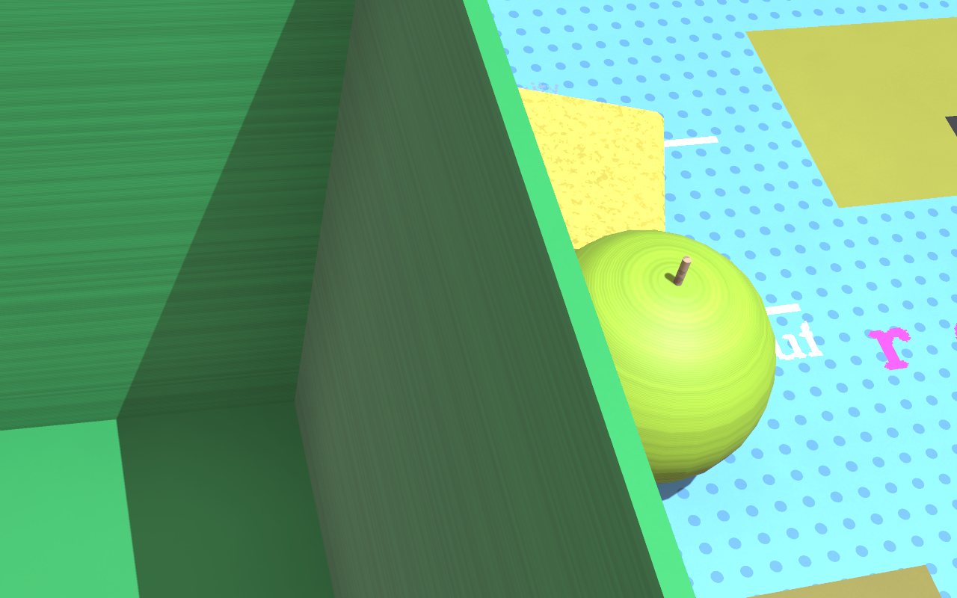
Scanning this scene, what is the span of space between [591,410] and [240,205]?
19.6 centimetres

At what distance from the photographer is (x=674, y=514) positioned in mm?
499

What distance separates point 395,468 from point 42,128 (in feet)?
0.373

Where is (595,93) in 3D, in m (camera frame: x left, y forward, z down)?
(-0.043, 0.610, -0.075)

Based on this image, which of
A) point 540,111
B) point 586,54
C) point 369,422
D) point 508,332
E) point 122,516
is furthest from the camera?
point 586,54

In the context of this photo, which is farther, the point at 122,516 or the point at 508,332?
the point at 122,516

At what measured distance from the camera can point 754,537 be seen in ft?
1.638

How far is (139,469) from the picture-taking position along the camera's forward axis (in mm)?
474

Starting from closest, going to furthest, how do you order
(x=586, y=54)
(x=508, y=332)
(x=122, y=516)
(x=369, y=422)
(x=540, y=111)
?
(x=508, y=332), (x=369, y=422), (x=122, y=516), (x=540, y=111), (x=586, y=54)

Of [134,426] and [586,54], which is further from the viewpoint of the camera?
[586,54]

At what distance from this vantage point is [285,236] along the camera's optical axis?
43.5cm

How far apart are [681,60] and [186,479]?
26.5 centimetres

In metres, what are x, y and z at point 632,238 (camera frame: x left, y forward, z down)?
(-0.044, 0.479, -0.017)

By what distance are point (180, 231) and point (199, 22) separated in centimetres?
7.2

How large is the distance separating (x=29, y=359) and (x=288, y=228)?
0.082 meters

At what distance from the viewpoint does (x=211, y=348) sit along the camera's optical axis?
467 mm

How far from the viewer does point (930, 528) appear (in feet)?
1.682

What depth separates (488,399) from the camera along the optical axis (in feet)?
0.977

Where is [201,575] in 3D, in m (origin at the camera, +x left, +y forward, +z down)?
(0.076, 0.456, 0.076)

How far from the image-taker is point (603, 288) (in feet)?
1.522

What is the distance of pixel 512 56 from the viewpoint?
0.614 metres

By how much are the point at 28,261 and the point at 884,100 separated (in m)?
0.352

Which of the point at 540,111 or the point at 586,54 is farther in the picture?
the point at 586,54
